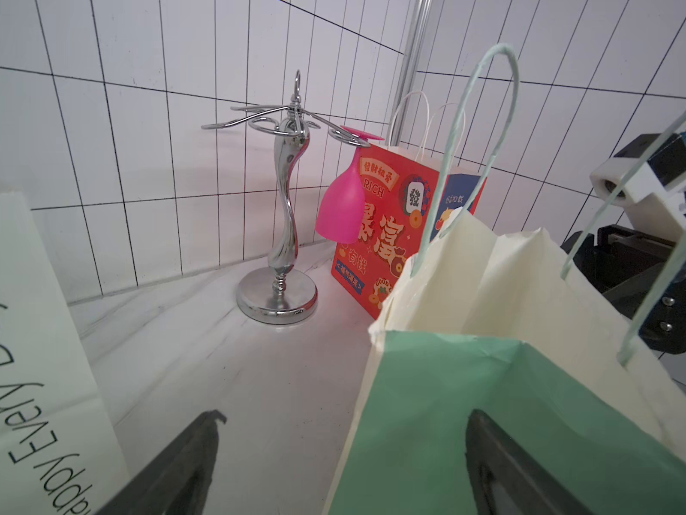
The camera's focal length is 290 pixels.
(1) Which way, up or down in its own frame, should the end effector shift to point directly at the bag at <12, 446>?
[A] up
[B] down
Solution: [B]
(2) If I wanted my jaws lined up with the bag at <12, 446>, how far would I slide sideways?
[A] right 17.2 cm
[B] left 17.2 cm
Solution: [B]
